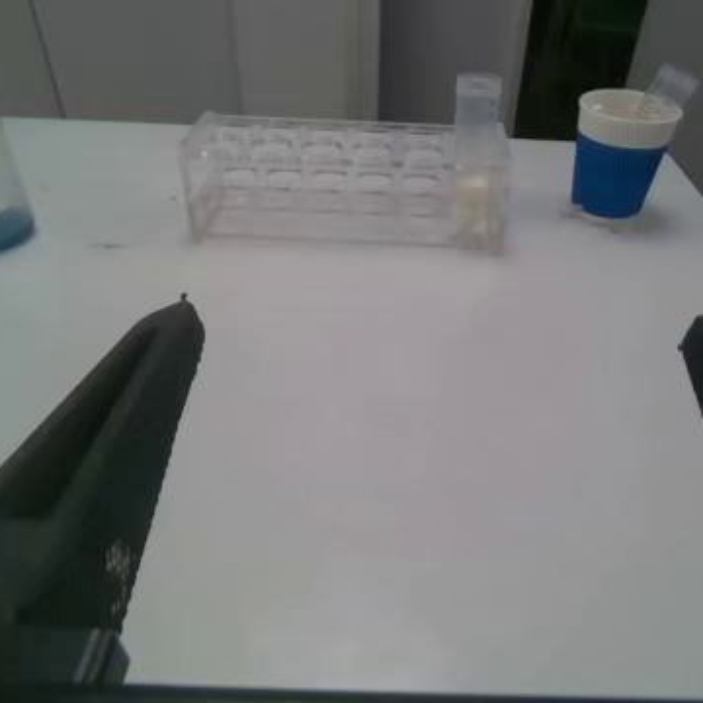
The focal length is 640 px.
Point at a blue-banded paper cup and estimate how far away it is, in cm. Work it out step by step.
Position in the image: (621, 143)
Endpoints: (621, 217), (631, 90)
Apparent size = sqrt((631 - 621)^2 + (217 - 90)^2) = 127 px
Physical size ≈ 10.2 cm
Depth = focal length * physical size / apparent size = 640 * 10.2 / 127 = 51.4 cm
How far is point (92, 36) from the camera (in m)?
1.284
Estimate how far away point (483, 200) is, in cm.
46.4
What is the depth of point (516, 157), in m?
0.631
